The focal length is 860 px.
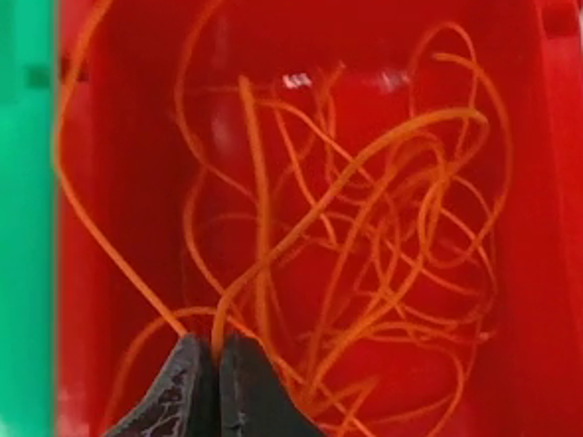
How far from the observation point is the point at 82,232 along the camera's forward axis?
0.628ft

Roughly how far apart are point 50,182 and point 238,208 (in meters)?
0.077

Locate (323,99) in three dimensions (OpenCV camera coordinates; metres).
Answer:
(0.009, -0.036, 0.265)

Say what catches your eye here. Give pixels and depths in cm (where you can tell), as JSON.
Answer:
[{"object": "red bin", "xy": [582, 149], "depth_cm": 18.4}, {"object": "orange cable", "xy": [64, 121]}]

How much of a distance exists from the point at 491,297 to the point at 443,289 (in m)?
0.017

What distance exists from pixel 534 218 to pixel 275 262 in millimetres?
85

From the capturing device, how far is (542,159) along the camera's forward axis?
7.52 inches

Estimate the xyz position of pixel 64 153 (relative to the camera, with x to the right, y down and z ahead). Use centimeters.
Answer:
(-5.3, -1.5, 19.6)

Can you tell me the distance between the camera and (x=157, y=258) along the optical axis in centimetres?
22.6

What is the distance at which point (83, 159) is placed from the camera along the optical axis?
0.195 meters

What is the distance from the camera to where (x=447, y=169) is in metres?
0.244

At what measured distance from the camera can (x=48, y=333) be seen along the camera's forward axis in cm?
18.8

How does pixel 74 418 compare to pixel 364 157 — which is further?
pixel 364 157

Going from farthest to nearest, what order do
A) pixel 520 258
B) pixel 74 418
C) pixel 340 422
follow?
pixel 340 422 > pixel 520 258 > pixel 74 418

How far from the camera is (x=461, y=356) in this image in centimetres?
24.6

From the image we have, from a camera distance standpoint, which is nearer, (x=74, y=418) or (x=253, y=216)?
(x=74, y=418)

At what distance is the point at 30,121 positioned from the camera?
0.199m

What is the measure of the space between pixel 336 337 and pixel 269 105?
0.239ft
